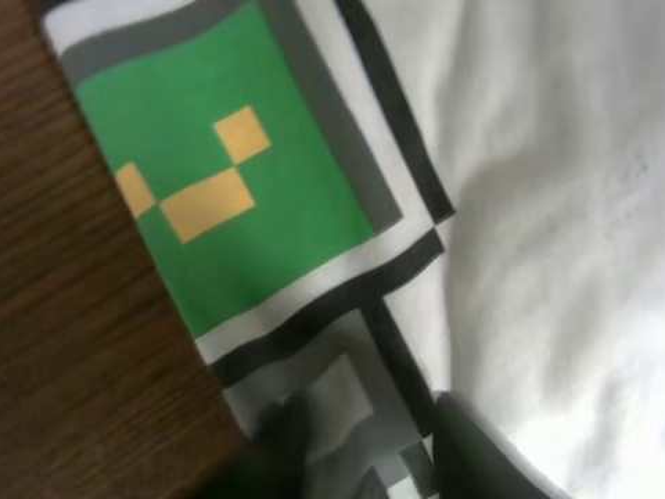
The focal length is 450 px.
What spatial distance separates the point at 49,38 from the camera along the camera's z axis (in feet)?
0.317

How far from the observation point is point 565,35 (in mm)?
105

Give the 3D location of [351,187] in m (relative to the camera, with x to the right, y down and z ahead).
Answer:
(0.004, -0.013, 0.098)

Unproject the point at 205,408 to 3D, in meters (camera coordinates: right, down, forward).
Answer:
(-0.028, 0.035, 0.103)

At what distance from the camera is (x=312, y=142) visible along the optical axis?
0.097m

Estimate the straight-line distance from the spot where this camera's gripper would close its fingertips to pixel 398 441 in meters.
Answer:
0.013

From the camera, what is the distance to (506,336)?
0.341ft

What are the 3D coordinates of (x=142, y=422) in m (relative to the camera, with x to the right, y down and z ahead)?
(-0.041, 0.037, 0.101)

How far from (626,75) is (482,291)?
0.068 metres

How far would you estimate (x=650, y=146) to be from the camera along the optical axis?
109 millimetres

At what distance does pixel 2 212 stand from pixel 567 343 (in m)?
0.130

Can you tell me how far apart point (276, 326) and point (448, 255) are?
0.042 metres

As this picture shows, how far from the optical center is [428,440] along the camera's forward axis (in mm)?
101

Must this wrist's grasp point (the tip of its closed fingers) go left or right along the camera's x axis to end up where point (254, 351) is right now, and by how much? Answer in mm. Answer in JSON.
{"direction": "left", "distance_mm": 24}

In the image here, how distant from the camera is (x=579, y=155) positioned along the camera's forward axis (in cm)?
10.6

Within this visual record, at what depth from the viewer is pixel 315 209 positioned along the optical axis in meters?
0.098

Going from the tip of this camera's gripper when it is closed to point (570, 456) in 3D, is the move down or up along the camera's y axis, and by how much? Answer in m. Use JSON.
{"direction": "down", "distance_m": 0.019}

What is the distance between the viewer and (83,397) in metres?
0.099

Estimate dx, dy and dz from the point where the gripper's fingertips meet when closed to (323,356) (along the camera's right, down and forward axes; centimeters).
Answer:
(-0.9, -1.1, 0.5)

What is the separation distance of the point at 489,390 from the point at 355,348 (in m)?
0.034

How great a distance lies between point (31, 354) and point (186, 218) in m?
0.042
